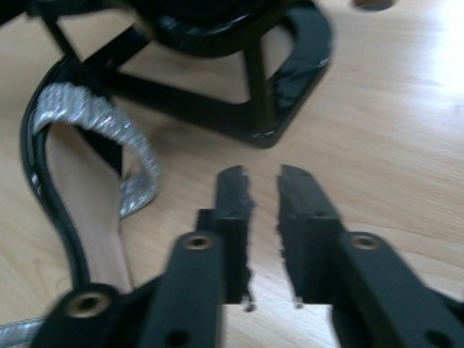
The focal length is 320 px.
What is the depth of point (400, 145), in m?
0.237
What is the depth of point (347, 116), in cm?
26.3
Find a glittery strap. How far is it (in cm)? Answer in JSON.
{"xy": [68, 105], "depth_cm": 18.4}
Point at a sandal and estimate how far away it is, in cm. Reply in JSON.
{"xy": [64, 145], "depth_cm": 19.6}
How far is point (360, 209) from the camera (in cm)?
21.2
